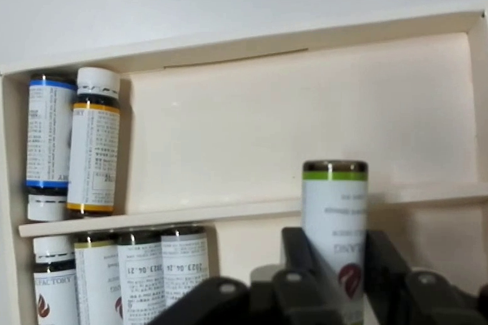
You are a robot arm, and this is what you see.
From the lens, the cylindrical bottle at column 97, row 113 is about 23.8 centimeters away.
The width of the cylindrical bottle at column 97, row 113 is 2.3 centimeters.
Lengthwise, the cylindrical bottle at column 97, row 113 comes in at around 7.8 centimeters.
